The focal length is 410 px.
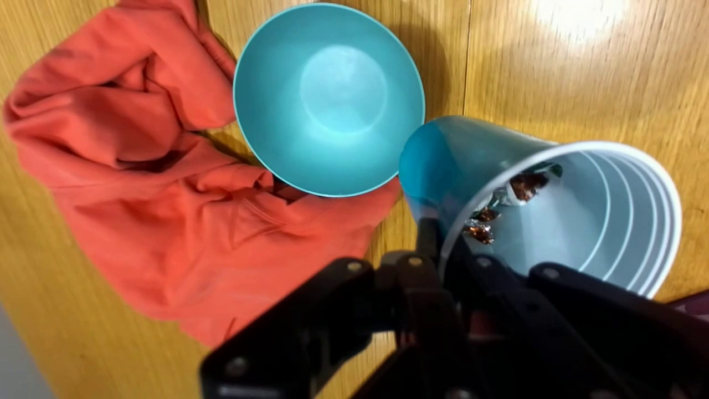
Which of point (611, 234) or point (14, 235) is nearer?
point (611, 234)

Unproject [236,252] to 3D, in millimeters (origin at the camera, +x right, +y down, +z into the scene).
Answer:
(-121, 52, 405)

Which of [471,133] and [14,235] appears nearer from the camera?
[471,133]

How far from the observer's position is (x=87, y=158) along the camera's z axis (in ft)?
1.210

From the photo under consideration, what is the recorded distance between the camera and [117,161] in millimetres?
369

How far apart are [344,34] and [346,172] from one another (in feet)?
0.415

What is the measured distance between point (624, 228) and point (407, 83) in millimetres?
221

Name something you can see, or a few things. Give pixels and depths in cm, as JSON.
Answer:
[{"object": "crumpled coral cloth", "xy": [166, 221], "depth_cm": 44.0}, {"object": "wide teal bowl", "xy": [343, 166], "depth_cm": 40.6}, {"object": "teal cup", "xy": [571, 233], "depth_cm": 20.0}]

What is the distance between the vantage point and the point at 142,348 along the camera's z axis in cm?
68.1

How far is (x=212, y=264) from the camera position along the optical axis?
1.379 feet

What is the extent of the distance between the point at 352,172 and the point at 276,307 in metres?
0.300

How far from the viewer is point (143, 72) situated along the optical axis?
407 mm

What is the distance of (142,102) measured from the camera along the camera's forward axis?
0.396 m

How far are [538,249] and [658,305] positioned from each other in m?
0.106

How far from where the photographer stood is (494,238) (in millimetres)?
222

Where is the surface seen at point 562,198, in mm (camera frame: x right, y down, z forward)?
(104, -1, 206)

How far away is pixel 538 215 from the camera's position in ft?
0.704

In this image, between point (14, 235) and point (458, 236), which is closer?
point (458, 236)
